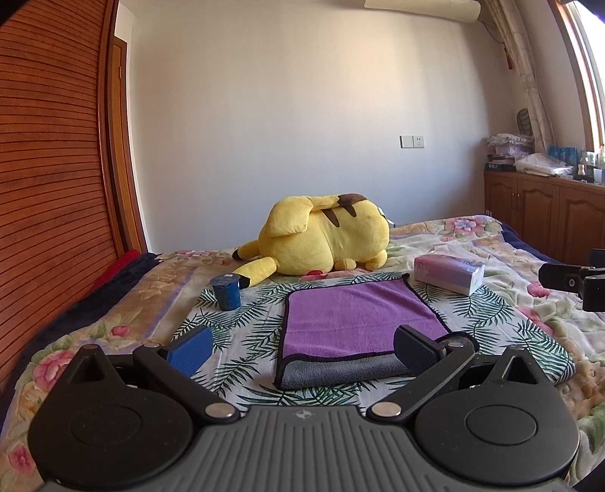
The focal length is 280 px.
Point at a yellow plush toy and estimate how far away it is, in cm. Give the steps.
Location: (307, 234)
Edges: (304, 196), (314, 270)
Span in pixels = √((314 − 304)² + (270 − 196)²) = 75 px
Real span ≈ 21.0 cm
Depth = focal length × real span ÷ span in pixels = 280 × 21.0 ÷ 75 = 78.4 cm
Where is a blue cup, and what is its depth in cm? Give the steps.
Location: (225, 286)
Edges: (224, 274), (225, 310)
Span in pixels = √((225 − 224)² + (310 − 274)²) = 36 px
Real span ≈ 7.8 cm
Depth = focal length × real span ÷ span in pixels = 280 × 7.8 ÷ 36 = 60.7 cm
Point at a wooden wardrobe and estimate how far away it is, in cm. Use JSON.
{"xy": [80, 243], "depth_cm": 62.2}
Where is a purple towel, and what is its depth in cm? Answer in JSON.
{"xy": [339, 330], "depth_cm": 46.8}
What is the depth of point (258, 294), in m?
0.645
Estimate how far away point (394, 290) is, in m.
0.585
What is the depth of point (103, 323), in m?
0.495
